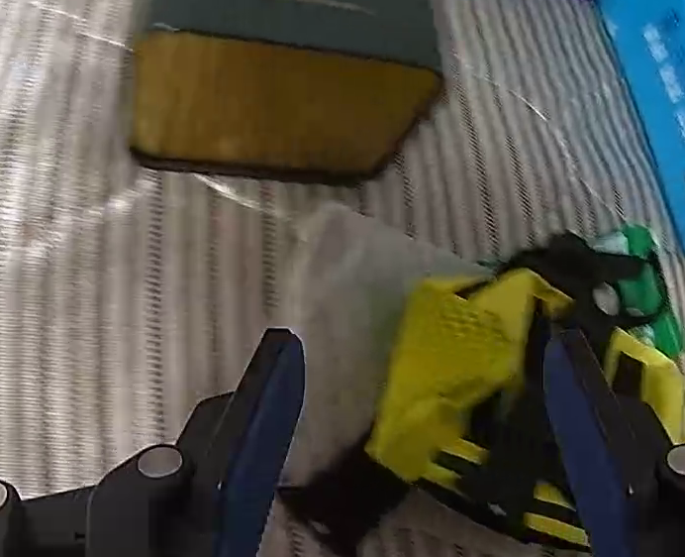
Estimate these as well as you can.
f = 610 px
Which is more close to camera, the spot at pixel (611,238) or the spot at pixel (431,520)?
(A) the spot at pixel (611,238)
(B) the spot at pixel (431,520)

(B)

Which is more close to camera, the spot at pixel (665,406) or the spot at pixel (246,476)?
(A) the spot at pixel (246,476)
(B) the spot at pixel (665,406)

(A)

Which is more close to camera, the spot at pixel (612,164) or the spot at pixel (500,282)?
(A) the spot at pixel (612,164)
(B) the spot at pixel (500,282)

(B)

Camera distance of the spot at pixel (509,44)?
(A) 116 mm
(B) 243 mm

(B)

